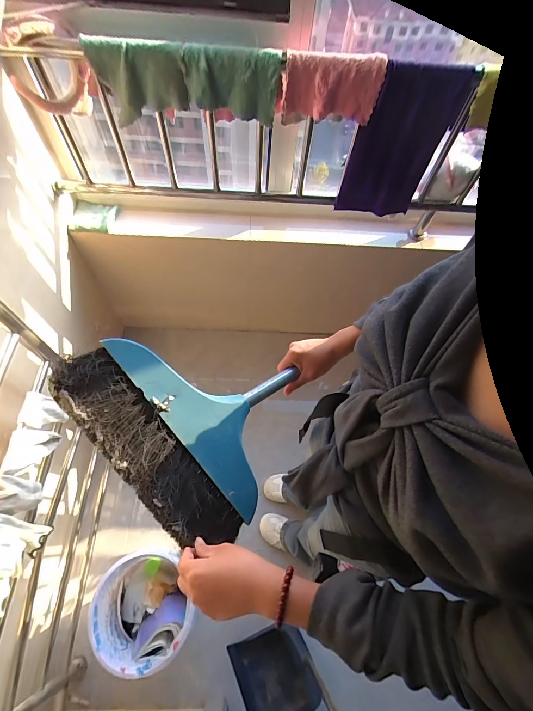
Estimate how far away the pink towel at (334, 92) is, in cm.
76.3
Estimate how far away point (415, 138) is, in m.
0.876
